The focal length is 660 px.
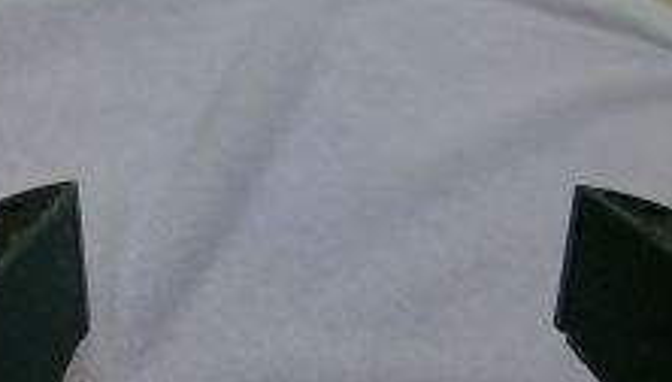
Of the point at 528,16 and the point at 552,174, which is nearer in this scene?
the point at 552,174

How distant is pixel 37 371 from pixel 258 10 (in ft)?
0.778

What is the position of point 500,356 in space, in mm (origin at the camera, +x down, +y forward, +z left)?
(44, 179, -43)

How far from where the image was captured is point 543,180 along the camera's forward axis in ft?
0.816

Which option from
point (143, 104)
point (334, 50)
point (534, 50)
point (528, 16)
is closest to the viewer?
point (143, 104)

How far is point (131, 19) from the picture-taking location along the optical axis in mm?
257

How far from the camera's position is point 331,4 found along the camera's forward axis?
31.4 centimetres

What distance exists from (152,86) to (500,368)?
0.474 feet

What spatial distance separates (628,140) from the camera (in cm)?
28.9

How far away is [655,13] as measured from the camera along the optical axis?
0.428 meters

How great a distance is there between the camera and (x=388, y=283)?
18.7 centimetres

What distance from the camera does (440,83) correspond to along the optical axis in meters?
0.284

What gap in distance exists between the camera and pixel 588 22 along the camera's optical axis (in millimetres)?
385

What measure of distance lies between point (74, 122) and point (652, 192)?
8.36 inches

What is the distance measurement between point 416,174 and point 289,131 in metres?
0.046

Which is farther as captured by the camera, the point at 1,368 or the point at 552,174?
the point at 552,174

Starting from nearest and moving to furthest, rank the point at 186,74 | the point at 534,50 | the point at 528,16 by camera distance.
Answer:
the point at 186,74 < the point at 534,50 < the point at 528,16

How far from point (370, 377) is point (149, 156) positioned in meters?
0.094

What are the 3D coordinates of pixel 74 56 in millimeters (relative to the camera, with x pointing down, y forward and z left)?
(-49, 227, 95)

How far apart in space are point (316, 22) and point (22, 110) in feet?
0.466

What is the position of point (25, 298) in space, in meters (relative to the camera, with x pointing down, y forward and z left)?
(0.013, 0.075, 0.038)

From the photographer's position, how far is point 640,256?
0.289ft

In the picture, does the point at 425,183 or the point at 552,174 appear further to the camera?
the point at 552,174
